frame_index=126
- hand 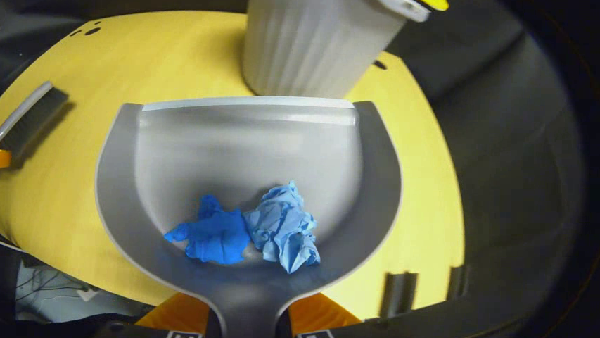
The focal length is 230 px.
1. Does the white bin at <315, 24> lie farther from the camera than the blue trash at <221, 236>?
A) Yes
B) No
A)
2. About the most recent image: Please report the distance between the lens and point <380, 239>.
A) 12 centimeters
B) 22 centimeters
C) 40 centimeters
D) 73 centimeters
A)
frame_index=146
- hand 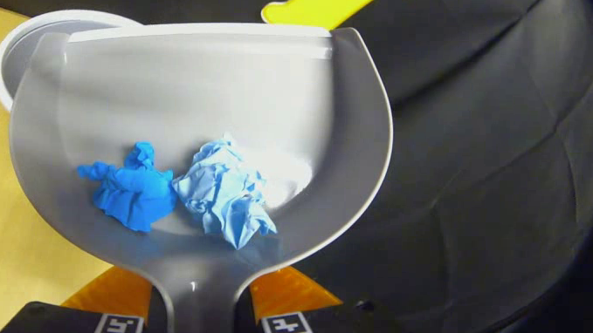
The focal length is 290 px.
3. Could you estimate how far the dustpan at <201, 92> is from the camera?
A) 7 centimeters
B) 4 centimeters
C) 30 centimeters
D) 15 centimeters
D)
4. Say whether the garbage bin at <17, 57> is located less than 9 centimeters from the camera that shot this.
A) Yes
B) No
B)
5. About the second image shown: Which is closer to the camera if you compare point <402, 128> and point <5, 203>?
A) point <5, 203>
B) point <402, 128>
A)
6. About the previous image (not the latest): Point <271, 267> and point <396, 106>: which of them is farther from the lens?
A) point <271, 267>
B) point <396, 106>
B)
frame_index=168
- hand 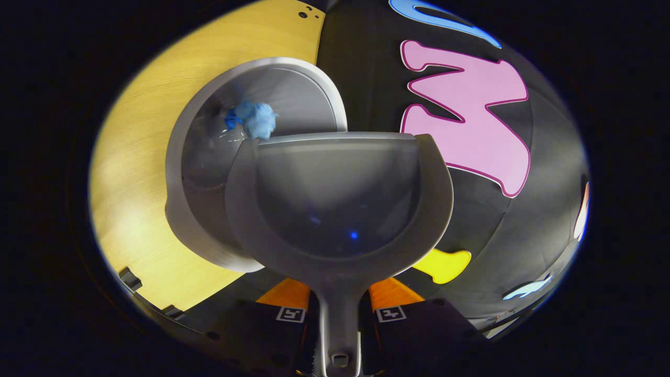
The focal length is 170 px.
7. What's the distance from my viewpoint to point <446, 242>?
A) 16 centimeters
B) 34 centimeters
B)
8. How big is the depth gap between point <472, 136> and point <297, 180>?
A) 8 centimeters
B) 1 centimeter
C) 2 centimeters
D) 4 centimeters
A)
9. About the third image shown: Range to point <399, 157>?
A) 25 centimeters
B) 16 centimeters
B)
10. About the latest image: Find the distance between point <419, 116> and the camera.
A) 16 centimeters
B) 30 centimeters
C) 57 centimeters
B)
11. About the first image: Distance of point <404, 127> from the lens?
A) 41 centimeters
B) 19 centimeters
A)
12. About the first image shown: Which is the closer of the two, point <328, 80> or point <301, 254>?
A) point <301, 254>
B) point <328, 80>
A)
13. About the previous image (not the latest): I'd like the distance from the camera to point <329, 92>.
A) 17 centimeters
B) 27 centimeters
A)
